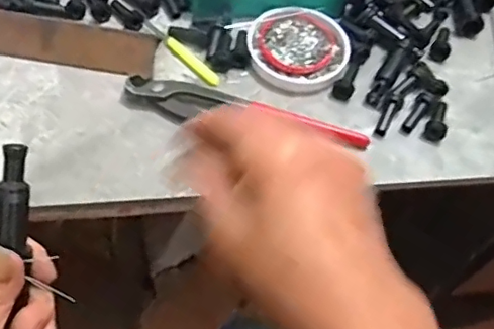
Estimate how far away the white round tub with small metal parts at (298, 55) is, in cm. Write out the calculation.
Edge pixels: (247, 50), (351, 50)
Real size parallel to the image plane ≈ 9.5 cm
Size in pixels = 351 - 247 = 104 px
Focal length ≈ 560 px
Distance = focal length × real size / size in pixels = 560 × 9.5 / 104 = 51.2 cm
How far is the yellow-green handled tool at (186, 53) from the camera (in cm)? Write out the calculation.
Edge pixels: (145, 20), (218, 84)
Real size parallel to the image plane ≈ 8.6 cm
Size in pixels = √((218 - 145)² + (84 - 20)²) = 97 px
Distance = focal length × real size / size in pixels = 560 × 8.6 / 97 = 49.6 cm
